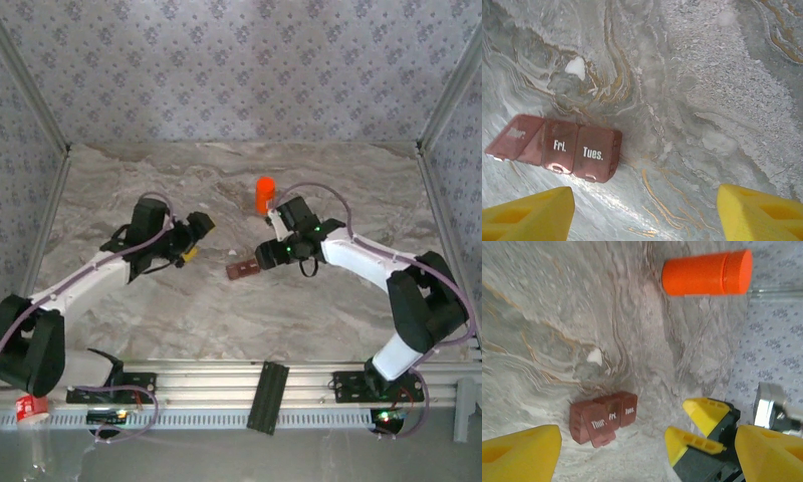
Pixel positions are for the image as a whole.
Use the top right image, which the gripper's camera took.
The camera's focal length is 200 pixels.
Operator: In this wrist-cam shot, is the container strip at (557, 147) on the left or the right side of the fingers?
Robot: Left
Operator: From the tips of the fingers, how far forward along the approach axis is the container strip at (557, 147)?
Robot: 0.057 m
